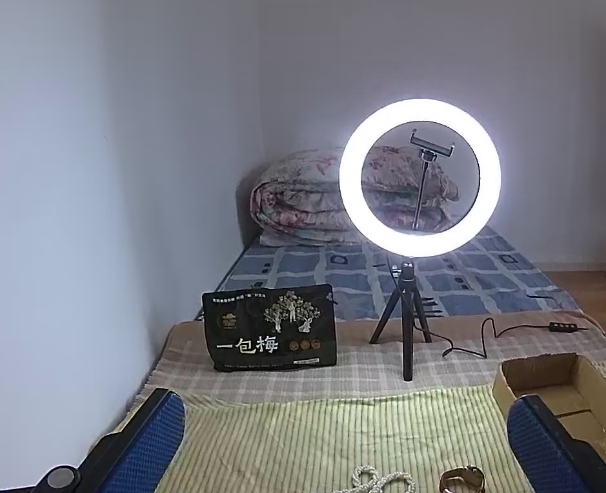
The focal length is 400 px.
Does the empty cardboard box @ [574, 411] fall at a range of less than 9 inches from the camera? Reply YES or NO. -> NO
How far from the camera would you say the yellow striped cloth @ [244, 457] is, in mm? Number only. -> 494
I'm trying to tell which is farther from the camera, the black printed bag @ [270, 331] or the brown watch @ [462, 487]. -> black printed bag
